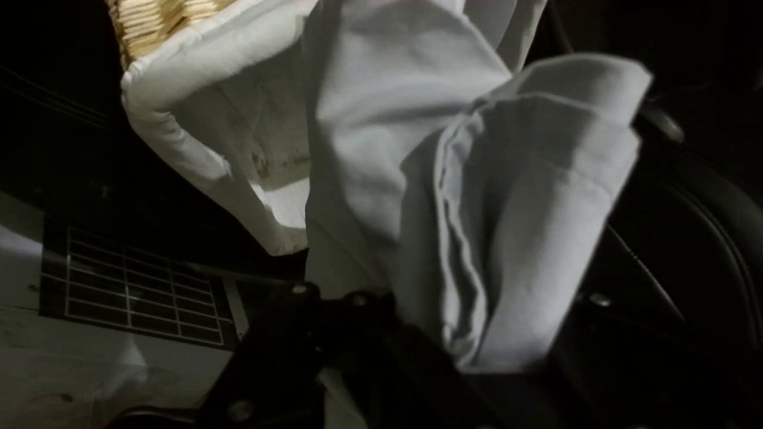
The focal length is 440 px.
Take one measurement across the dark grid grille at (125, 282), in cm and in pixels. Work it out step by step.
Actual size ≈ 29.5 cm
Endpoints: (43, 267), (226, 301)
Size in pixels = √((226 − 43)² + (301 − 267)²) = 186 px
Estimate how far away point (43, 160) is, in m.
0.414
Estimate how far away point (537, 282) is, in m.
0.111
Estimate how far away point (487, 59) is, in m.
0.148
